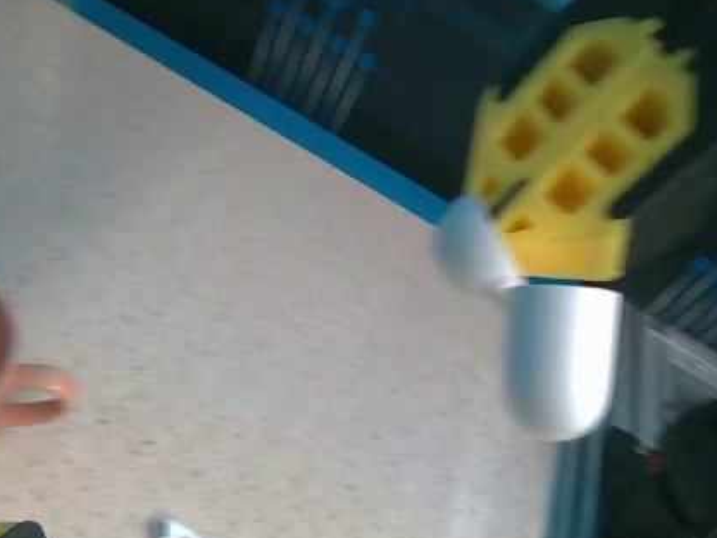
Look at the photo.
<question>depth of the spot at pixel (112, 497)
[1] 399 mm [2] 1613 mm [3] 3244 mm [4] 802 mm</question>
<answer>1</answer>
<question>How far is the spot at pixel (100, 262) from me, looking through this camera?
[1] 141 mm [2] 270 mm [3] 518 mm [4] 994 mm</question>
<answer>3</answer>
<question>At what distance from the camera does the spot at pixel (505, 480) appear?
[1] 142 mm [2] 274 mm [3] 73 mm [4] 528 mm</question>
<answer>4</answer>
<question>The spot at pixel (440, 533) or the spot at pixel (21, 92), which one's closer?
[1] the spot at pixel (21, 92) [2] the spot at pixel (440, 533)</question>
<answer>2</answer>
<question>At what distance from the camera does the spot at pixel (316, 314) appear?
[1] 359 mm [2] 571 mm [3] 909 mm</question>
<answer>2</answer>
